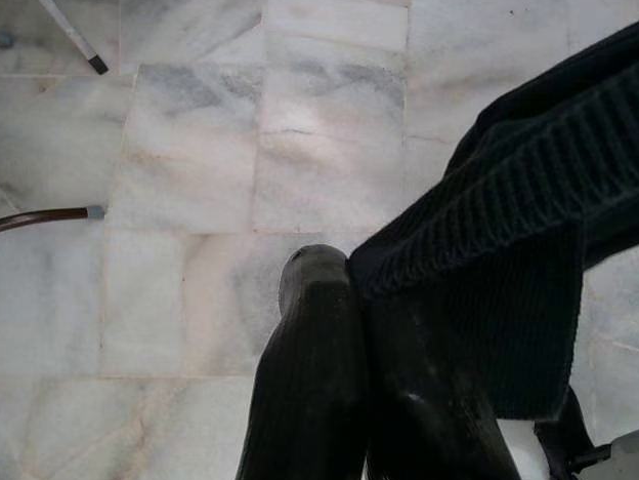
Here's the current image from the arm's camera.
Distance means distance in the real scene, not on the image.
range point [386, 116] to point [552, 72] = 0.731 metres
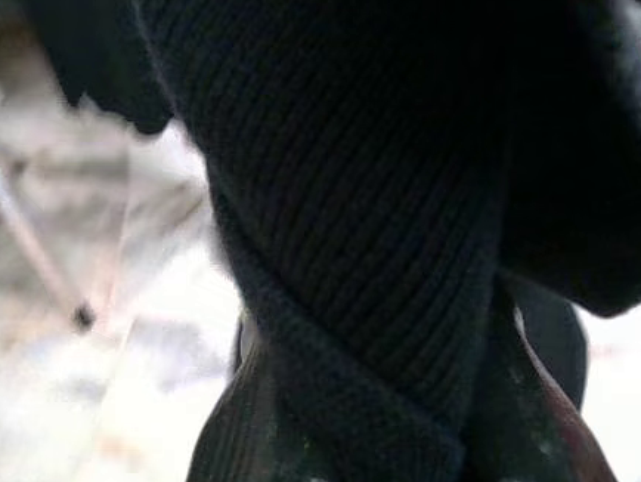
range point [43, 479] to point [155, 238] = 0.417 metres
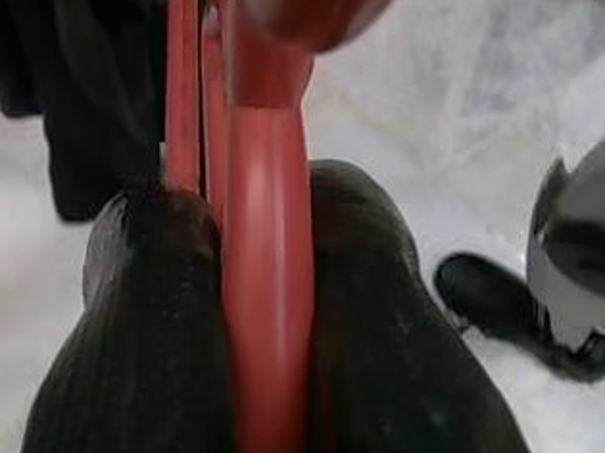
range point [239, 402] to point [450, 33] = 0.941 metres
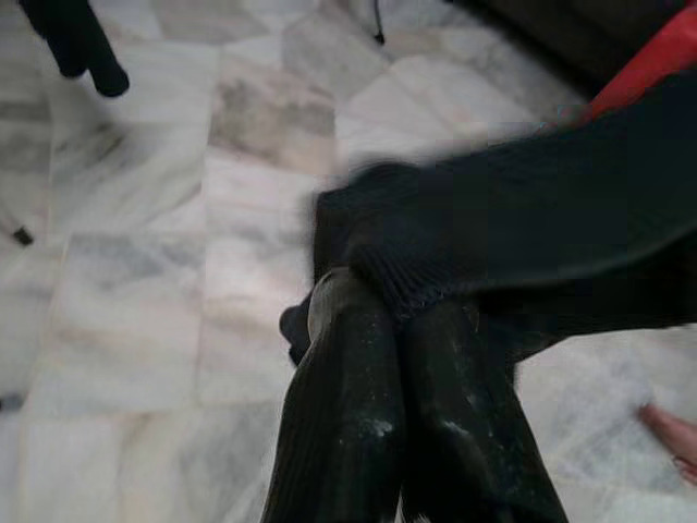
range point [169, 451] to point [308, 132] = 0.747 metres
